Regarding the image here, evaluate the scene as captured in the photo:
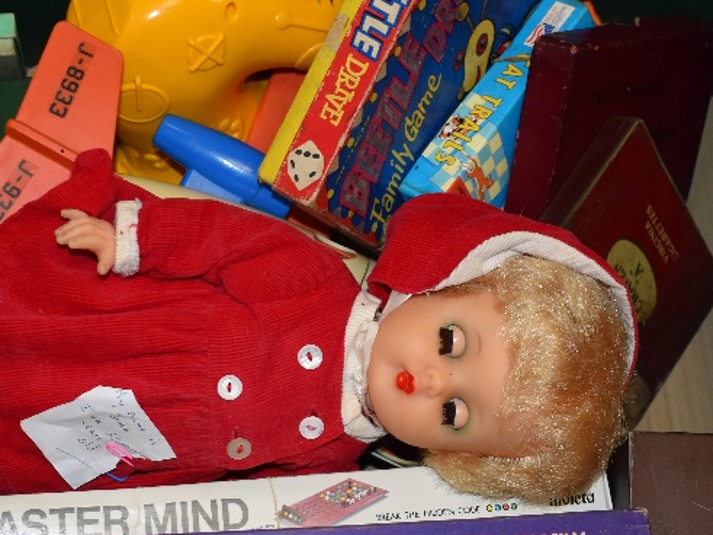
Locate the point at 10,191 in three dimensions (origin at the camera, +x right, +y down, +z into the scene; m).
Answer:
(-0.26, -0.06, 0.90)

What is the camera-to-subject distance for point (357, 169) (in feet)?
3.02

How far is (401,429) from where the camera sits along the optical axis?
0.81 metres

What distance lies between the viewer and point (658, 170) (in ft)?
3.19

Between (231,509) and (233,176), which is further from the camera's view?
(233,176)

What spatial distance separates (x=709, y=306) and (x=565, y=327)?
0.32m

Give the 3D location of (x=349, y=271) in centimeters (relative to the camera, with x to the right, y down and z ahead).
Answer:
(-1, 0, 92)

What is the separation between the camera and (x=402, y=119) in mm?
949

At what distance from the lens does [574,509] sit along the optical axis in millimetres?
855

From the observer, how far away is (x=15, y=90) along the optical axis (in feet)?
3.31

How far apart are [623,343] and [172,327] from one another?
1.00 ft

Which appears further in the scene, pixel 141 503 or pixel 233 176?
pixel 233 176

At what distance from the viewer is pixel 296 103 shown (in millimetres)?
901

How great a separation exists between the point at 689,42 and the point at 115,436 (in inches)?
21.7

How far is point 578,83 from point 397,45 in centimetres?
14

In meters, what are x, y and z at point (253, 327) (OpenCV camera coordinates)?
(-0.07, 0.04, 0.85)

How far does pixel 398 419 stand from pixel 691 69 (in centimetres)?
42

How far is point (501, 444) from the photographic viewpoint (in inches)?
31.2

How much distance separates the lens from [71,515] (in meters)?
0.77

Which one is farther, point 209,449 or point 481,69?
point 481,69

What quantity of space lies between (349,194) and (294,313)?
0.40 feet
